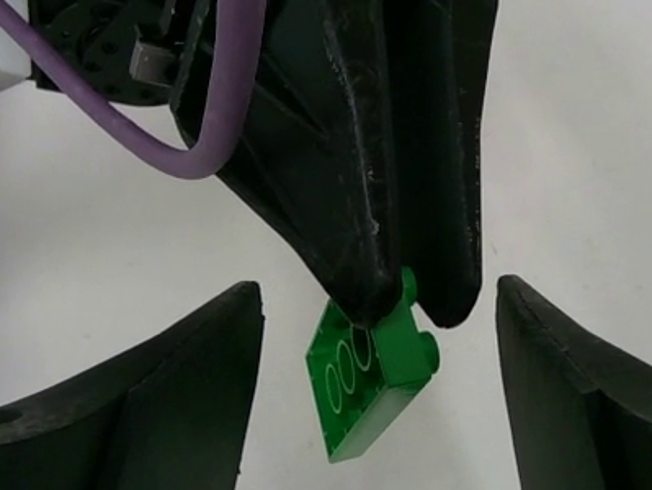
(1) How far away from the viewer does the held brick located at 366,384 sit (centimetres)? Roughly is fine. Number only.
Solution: 14
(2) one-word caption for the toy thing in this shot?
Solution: Brick
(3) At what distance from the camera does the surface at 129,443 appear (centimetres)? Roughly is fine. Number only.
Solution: 8
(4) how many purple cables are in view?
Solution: There is one purple cable.
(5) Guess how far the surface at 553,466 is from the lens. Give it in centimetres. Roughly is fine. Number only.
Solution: 9
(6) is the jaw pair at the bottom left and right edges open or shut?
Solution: It's open, with a clear gap between the two jaws.
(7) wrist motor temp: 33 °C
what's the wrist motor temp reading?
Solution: The wrist motor temp reads 33 °C.
